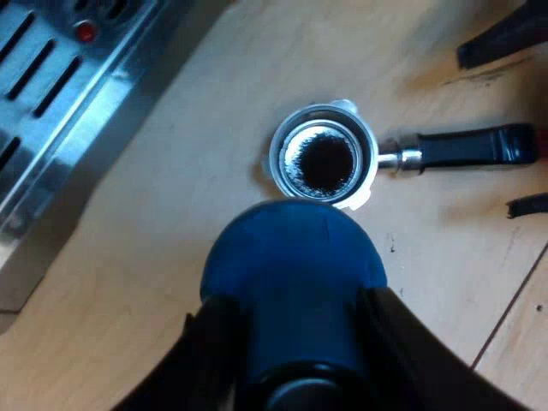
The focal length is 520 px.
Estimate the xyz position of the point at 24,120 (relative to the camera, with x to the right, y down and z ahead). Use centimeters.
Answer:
(-12.6, -4.8, 25.7)

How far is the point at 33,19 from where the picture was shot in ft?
0.86

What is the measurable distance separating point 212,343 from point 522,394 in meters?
0.30

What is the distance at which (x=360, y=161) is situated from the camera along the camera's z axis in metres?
0.29

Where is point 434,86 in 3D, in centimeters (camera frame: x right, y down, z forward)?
(9.9, -8.5, 33.7)

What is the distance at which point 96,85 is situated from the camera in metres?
0.26

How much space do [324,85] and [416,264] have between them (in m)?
0.13

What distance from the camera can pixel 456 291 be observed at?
0.33 metres

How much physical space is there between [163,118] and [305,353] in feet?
0.84

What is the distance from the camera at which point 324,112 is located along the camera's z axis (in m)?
0.29

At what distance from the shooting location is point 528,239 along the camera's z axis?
0.33m

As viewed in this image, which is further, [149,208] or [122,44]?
[149,208]

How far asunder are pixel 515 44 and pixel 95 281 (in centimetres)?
25.8

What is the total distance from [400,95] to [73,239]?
221 millimetres

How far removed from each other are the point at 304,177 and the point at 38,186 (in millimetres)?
140

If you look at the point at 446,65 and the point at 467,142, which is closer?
the point at 467,142

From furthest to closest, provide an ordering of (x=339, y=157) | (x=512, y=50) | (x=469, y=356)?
(x=469, y=356) → (x=339, y=157) → (x=512, y=50)

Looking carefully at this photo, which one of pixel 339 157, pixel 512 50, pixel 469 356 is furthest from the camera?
pixel 469 356

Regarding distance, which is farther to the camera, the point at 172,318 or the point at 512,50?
the point at 172,318

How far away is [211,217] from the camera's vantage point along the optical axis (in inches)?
12.48

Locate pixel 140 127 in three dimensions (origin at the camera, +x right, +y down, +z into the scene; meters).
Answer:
(-0.085, -0.056, 0.317)

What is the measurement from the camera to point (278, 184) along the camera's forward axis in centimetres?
29.1

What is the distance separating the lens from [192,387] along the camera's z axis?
80 millimetres
